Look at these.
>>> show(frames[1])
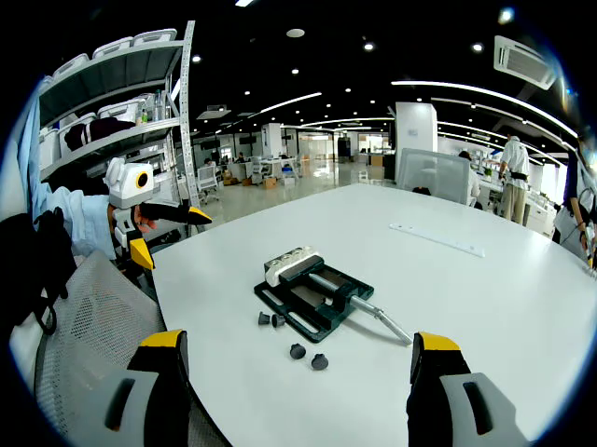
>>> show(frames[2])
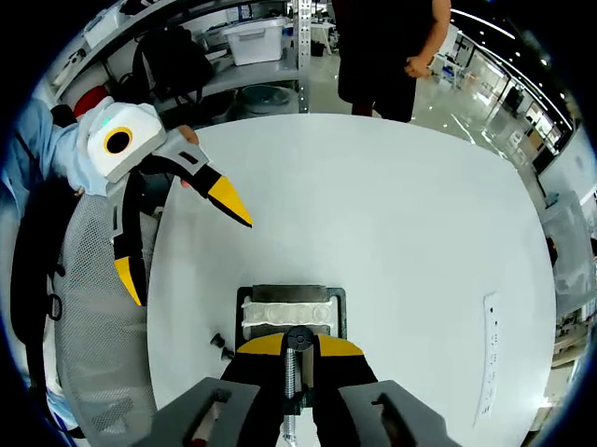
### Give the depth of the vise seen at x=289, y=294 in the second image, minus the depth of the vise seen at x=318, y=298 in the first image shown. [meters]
-0.06m

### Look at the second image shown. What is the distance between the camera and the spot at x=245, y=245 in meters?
approximately 0.27m

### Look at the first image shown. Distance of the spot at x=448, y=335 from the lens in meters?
approximately 0.19m

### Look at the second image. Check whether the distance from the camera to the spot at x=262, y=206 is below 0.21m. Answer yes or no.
no

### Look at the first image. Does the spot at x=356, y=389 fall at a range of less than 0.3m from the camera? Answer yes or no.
yes

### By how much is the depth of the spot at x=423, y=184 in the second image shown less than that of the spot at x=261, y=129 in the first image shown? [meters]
4.81m

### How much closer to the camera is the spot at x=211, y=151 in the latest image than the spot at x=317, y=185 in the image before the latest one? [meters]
3.90m

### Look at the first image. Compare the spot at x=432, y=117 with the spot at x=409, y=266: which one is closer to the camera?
the spot at x=409, y=266

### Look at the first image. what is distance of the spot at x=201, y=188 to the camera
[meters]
approximately 3.74m

